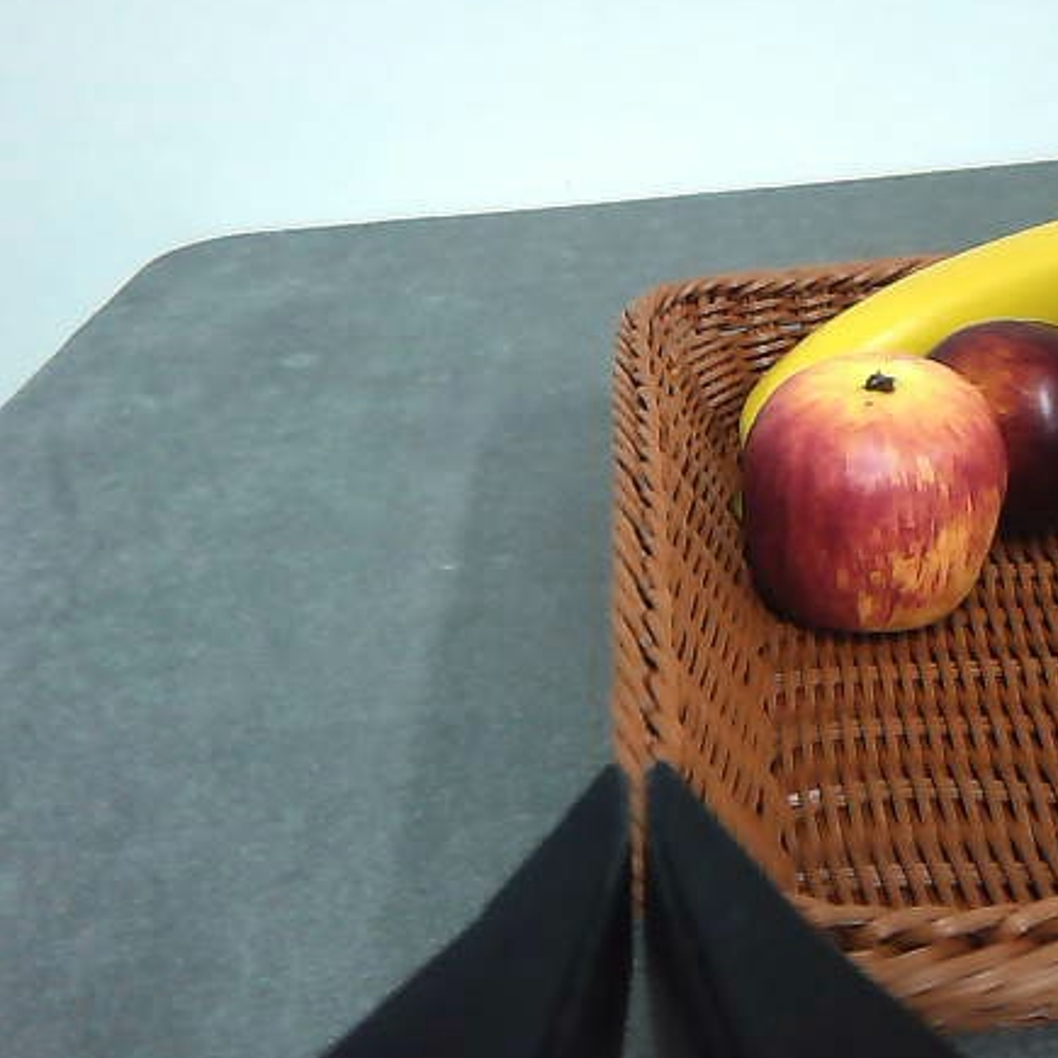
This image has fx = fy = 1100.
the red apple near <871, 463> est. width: 2.7 in.
